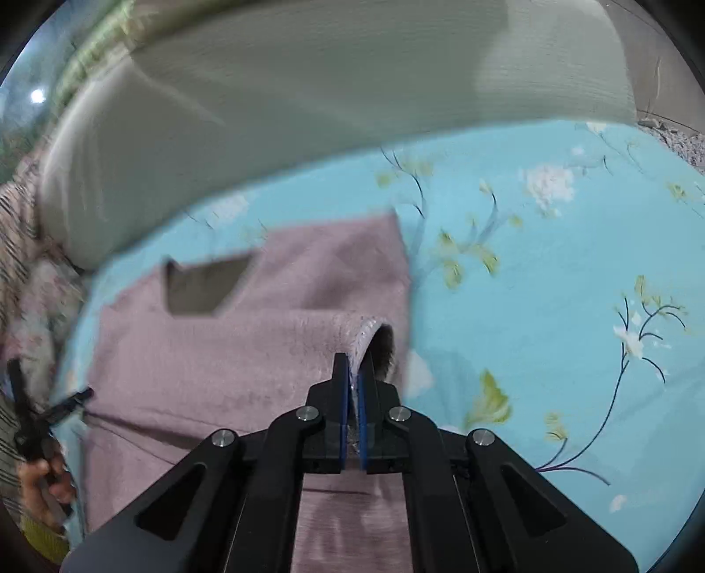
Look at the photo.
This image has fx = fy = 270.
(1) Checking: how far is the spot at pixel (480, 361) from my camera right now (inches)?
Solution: 6.3 in
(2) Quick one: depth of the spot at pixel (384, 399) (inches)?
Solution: 3.4 in
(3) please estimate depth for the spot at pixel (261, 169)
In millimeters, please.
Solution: 343 mm
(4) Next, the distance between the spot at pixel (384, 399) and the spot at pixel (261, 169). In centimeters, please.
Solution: 35.8 cm
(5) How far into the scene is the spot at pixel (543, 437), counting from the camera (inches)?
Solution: 4.5 in
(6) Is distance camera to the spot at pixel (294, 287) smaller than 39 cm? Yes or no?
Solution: Yes
